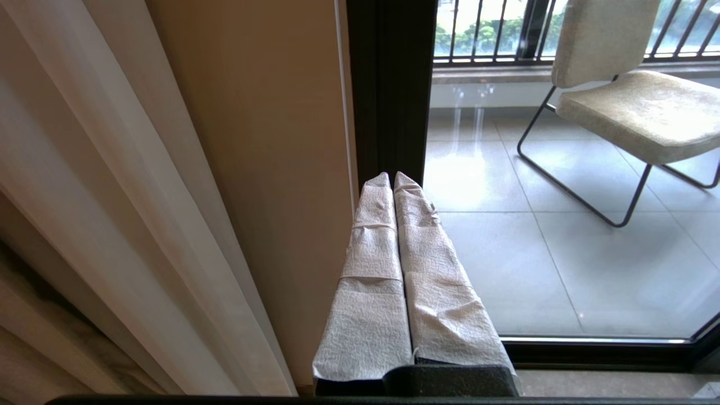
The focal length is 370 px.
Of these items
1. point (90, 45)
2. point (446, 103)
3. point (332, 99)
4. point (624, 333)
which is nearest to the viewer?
point (90, 45)

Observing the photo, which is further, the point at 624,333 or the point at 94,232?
the point at 624,333

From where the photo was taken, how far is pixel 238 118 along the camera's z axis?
47.0 cm

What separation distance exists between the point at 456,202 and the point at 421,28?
123.5 centimetres

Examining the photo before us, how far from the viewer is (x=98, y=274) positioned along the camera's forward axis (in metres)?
0.392

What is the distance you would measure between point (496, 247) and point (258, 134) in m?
1.247

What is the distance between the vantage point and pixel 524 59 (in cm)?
203.7

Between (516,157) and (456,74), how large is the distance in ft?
1.870

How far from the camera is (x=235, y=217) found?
0.583 metres

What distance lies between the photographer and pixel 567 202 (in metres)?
1.668

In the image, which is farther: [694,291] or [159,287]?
[694,291]

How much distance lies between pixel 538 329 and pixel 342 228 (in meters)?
0.983

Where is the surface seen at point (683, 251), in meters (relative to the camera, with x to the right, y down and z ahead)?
(1.263, 0.139, 1.454)

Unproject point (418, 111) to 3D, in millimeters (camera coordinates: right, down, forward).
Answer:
(90, -169, 602)

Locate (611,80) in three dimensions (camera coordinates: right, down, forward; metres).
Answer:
(1.168, -0.637, 1.722)

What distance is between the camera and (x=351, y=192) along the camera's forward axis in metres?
0.547

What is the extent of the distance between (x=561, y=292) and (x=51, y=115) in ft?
4.878

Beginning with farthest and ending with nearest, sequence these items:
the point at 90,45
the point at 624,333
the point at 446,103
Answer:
the point at 446,103
the point at 624,333
the point at 90,45

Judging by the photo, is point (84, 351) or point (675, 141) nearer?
point (84, 351)

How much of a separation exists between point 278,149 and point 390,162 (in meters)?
0.236

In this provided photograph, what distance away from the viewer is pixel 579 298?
1335 millimetres

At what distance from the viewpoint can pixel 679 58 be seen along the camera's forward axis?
2002 millimetres

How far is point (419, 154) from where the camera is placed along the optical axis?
65.7 cm
